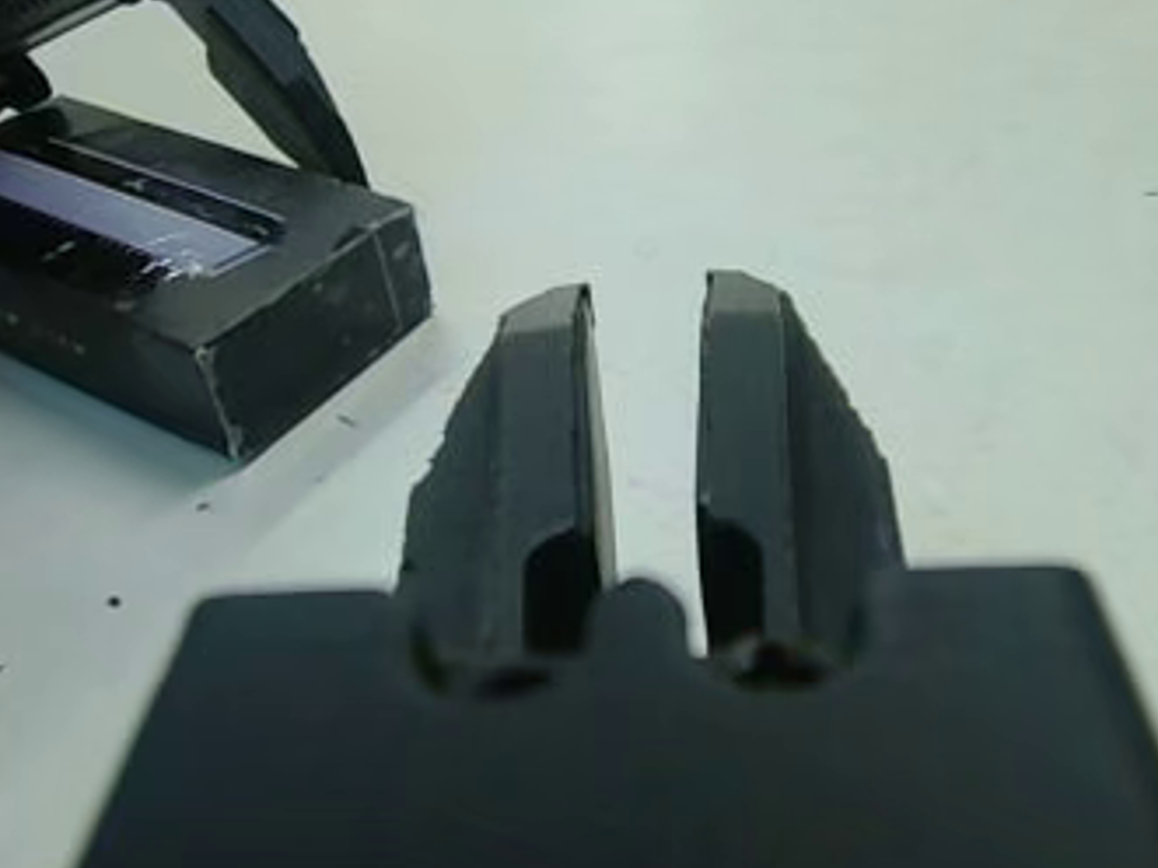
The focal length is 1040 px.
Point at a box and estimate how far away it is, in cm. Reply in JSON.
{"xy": [197, 281], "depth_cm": 19.0}
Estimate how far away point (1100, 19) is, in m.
0.33
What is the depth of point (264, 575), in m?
0.17
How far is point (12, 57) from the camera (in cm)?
22.7
